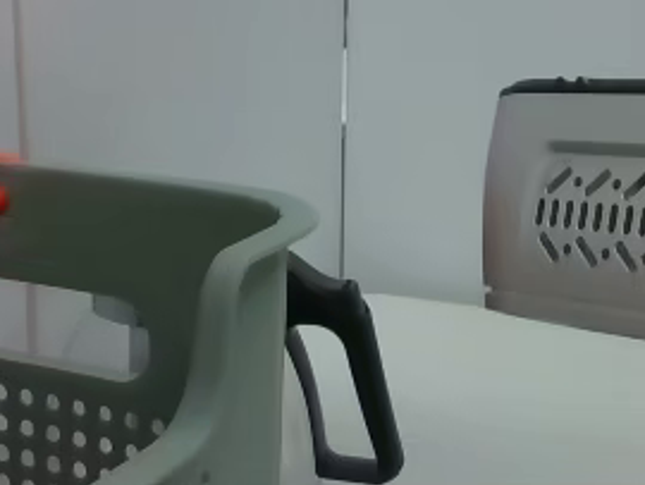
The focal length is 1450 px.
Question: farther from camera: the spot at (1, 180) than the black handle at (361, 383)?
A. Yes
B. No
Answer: B

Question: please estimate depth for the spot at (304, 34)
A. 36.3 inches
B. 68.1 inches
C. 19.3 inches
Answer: A

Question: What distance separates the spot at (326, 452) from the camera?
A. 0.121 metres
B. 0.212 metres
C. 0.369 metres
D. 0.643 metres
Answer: D

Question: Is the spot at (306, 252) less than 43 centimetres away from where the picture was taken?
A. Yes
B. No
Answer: B

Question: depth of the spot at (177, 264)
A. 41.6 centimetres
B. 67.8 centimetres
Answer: A

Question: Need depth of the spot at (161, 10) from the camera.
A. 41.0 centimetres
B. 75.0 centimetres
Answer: B

